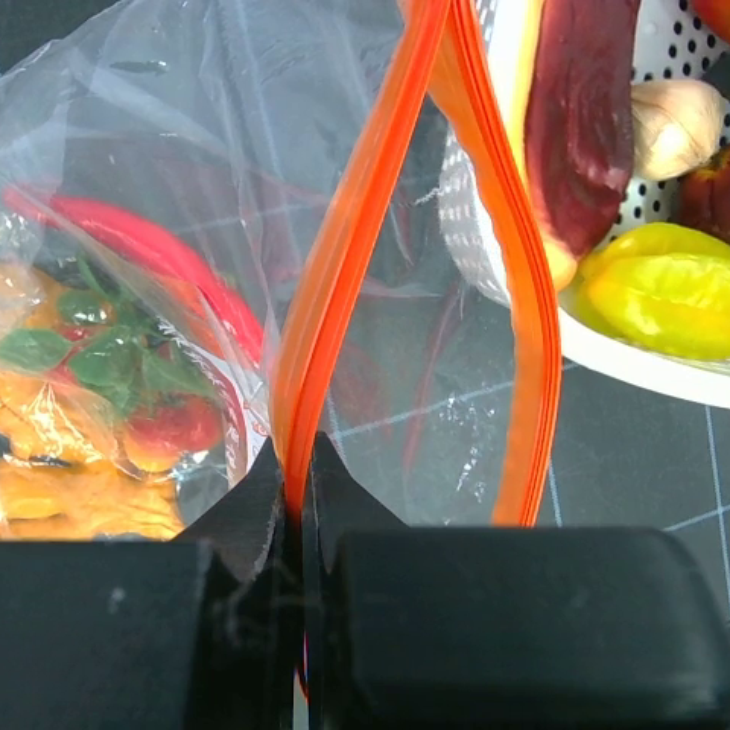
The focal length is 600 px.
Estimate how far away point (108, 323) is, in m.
0.247
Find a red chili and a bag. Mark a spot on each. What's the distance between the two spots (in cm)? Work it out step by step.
Red chili: at (134, 236), depth ~ 25.1 cm
Bag: at (87, 254), depth ~ 24.8 cm
Gap across the image ~ 2.1 cm
Depth gap = 25.1 - 24.8 = 0.3 cm
Total distance = sqrt(gap across the image**2 + depth gap**2) = sqrt(2.1**2 + 0.3**2) = 2.1 cm
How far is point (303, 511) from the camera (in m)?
0.093
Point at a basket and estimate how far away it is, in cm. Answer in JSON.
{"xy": [679, 46], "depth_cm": 29.7}
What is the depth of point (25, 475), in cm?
23.3
